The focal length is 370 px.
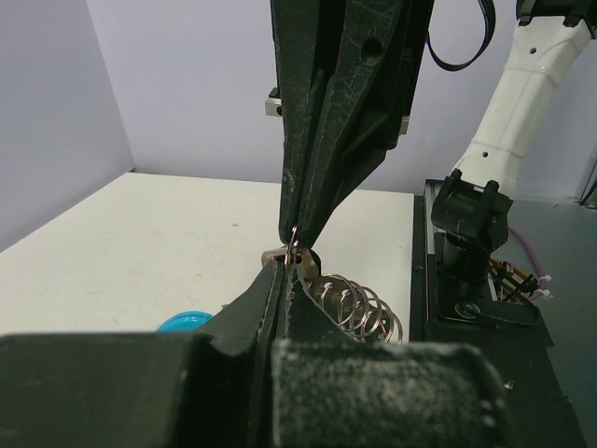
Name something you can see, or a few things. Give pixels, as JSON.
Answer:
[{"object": "coil", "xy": [359, 308]}]

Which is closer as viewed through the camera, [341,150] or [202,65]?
[341,150]

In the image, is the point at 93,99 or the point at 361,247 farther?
the point at 93,99

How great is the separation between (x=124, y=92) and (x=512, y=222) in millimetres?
888

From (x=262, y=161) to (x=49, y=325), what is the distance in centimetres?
53.9

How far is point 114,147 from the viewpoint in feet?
2.950

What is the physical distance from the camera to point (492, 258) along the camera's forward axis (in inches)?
22.60

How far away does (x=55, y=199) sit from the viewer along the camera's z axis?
75.5cm

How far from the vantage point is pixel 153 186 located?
33.45 inches

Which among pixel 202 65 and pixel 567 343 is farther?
pixel 202 65

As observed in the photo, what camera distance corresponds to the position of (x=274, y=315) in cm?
9.1

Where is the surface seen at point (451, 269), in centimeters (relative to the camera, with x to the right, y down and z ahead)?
(21.7, 5.7, 51.1)

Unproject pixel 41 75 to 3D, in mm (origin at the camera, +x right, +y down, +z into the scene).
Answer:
(-491, -294, 697)

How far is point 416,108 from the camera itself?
715 millimetres

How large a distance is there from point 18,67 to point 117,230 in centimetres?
33.7

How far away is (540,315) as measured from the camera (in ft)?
1.508

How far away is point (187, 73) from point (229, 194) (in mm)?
286

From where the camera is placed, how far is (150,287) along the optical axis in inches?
21.48
